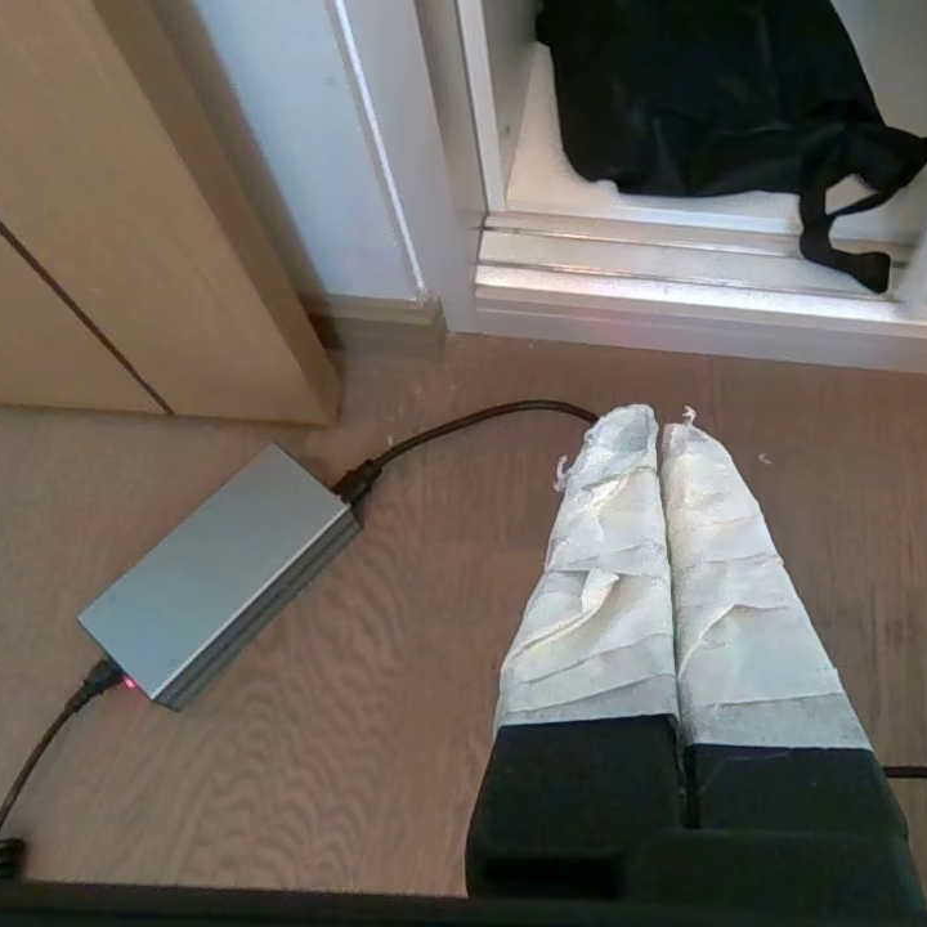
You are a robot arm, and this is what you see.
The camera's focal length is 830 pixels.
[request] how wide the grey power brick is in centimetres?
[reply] Approximately 11.3 centimetres.
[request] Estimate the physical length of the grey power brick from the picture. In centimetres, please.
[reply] Approximately 21.9 centimetres.
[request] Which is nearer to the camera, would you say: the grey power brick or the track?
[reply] The grey power brick.
